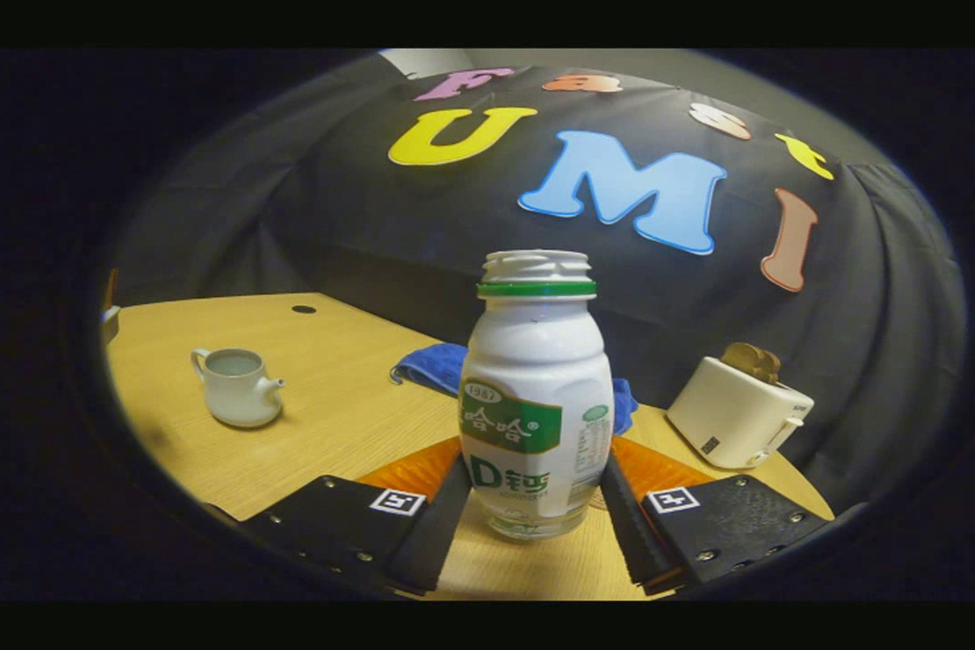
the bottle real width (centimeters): 5.4
